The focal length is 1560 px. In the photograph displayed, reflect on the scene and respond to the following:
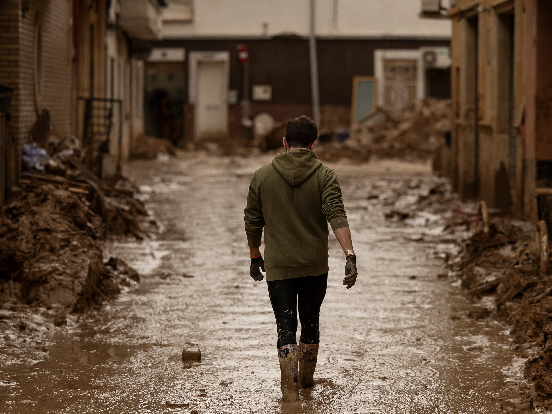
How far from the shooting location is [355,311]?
44.4 ft

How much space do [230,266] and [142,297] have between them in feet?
9.46

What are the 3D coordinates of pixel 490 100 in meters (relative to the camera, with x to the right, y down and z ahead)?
(3.39, -1.69, 24.71)

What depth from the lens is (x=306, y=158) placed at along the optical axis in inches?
363

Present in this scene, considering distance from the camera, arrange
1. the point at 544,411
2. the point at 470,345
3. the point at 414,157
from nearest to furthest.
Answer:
the point at 544,411
the point at 470,345
the point at 414,157

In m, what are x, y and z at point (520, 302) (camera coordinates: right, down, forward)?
(2.00, 0.79, 12.79)

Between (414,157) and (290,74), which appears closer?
(414,157)

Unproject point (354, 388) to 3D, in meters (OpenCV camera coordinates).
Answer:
(0.48, 1.12, 9.62)

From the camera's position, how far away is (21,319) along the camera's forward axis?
12.2 meters

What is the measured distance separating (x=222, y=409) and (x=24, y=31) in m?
12.1

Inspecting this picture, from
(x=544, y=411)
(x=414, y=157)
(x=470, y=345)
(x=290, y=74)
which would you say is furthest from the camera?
(x=290, y=74)

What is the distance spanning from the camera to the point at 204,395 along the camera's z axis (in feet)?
30.7

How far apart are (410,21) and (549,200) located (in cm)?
4137

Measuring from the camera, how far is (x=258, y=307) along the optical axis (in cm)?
1377

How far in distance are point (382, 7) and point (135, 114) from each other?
10.8 m

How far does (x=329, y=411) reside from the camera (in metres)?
8.82

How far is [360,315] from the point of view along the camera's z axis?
13.3 m

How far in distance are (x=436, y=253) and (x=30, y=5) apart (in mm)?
6498

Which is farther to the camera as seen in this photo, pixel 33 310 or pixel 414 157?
pixel 414 157

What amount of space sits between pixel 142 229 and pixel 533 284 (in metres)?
9.60

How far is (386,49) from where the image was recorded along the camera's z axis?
55.7 metres

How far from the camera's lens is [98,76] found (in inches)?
1343

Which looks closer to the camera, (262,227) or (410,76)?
(262,227)
